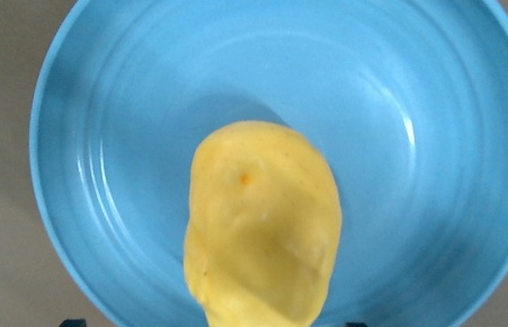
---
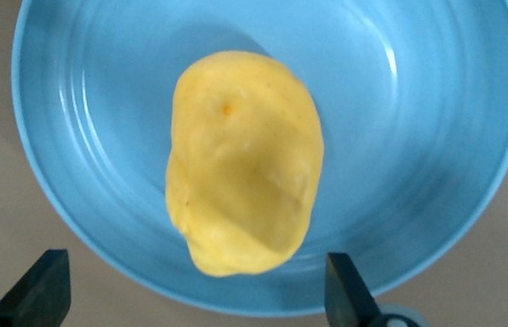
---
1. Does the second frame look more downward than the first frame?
yes
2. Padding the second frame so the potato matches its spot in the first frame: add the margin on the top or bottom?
top
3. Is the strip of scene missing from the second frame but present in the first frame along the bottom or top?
top
